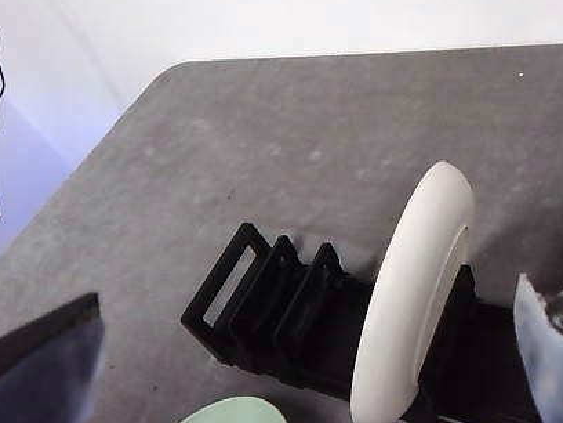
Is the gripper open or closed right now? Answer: It is open.
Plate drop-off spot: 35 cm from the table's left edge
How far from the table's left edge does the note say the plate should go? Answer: The note says it should go 35 cm from the table's left edge.
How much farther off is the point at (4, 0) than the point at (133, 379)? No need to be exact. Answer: About 52 cm.
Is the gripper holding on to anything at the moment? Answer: No, the gripper doesn't appear to be holding anything.
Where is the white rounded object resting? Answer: It is standing upright in the black rack on the grey table.
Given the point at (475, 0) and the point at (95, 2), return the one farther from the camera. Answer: The point at (95, 2).
